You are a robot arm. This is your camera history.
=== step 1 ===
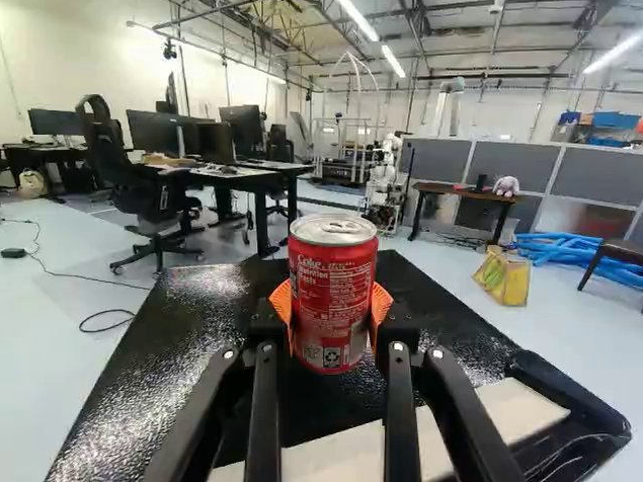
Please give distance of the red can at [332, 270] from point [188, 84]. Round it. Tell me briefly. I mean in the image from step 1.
About 7.1 meters, straight-line.

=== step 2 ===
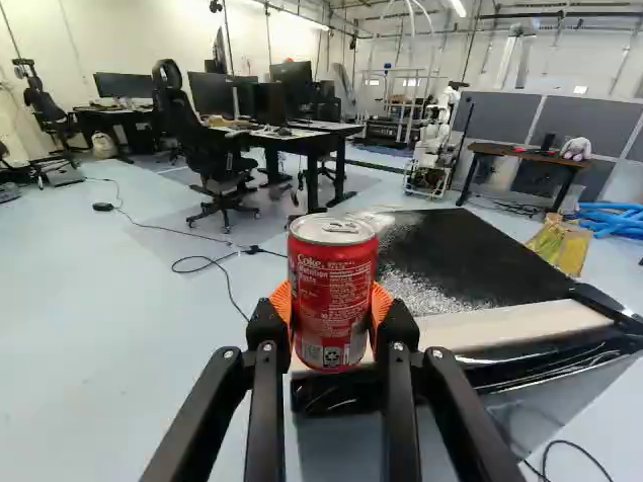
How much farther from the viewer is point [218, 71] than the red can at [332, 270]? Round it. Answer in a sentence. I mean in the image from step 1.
I'd say 5.9 meters.

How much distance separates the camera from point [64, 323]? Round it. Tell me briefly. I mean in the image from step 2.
Looks like 1.2 meters.

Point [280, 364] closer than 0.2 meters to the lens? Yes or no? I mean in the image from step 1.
Yes.

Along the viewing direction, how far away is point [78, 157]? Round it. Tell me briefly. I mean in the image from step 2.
4.3 meters from the camera.

